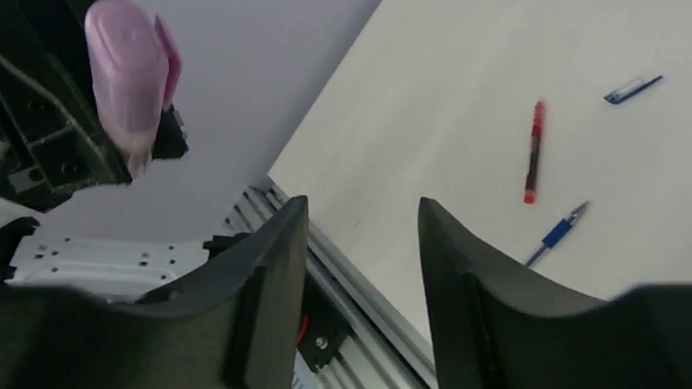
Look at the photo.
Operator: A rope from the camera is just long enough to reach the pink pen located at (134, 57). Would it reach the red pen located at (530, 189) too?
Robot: No.
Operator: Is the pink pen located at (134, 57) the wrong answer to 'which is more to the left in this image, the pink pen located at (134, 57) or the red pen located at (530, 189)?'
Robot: No.
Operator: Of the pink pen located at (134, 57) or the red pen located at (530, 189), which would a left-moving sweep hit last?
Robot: The pink pen.
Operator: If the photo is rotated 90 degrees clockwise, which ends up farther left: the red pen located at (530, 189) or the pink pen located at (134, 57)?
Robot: The red pen.
